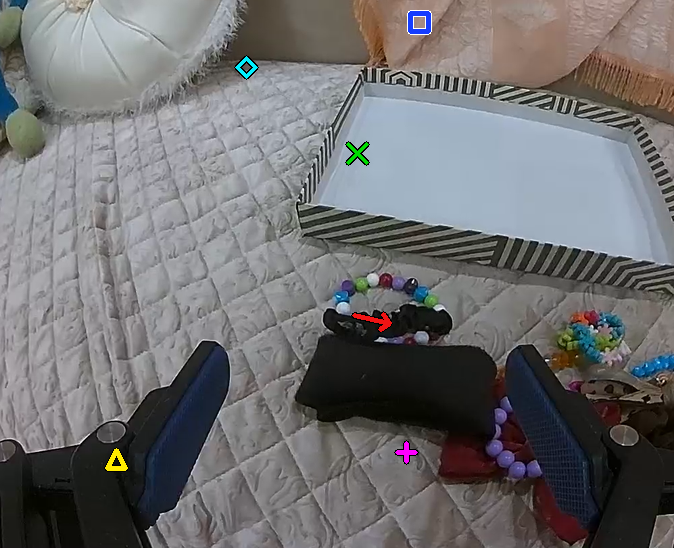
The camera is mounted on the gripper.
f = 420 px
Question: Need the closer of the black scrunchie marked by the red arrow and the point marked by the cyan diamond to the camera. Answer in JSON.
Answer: {"value": "black scrunchie marked by the red arrow"}

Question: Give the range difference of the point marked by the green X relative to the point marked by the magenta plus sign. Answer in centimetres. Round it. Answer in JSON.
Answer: {"value_cm": 16}

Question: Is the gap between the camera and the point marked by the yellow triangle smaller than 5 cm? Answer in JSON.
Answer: {"value": false}

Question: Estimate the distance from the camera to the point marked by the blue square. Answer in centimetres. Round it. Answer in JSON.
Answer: {"value_cm": 44}

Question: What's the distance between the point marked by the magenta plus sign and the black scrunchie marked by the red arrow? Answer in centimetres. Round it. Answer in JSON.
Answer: {"value_cm": 8}

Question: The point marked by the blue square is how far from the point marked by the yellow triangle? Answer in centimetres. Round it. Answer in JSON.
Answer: {"value_cm": 53}

